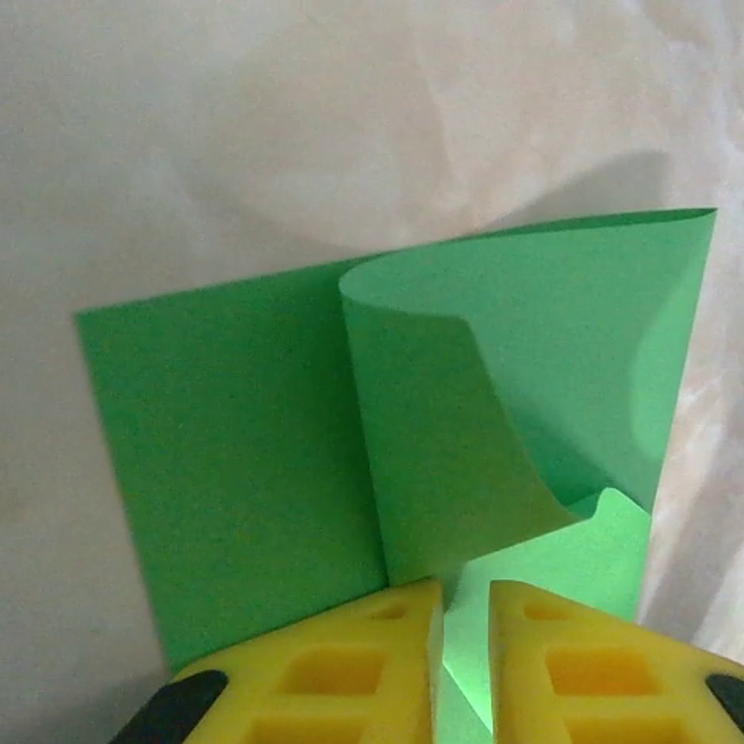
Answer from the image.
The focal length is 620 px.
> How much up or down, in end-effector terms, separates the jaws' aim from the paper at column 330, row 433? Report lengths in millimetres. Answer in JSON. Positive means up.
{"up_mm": 35}
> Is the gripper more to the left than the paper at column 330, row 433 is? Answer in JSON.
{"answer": false}
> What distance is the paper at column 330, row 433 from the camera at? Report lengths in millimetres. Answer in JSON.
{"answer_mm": 72}
